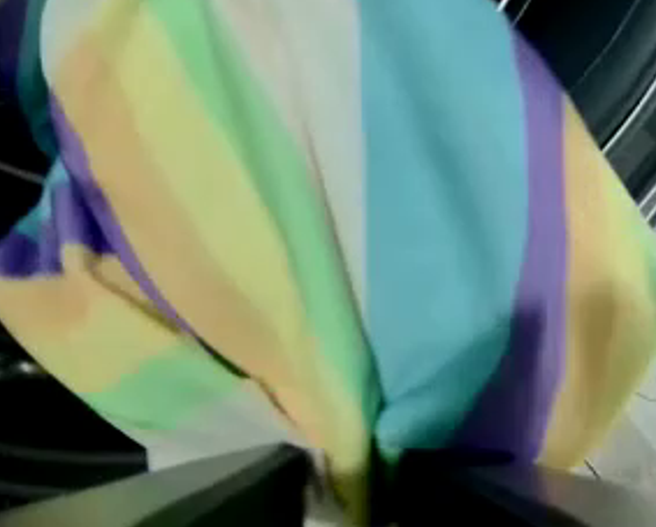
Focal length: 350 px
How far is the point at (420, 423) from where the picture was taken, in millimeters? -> Roughly 82 mm.
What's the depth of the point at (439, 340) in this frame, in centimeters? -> Roughly 8.3 cm.
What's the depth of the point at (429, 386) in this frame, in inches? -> Roughly 3.3 in.
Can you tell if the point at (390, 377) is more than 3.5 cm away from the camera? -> Yes.
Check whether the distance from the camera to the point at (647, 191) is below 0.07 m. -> No.
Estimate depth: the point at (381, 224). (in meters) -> Roughly 0.084 m.
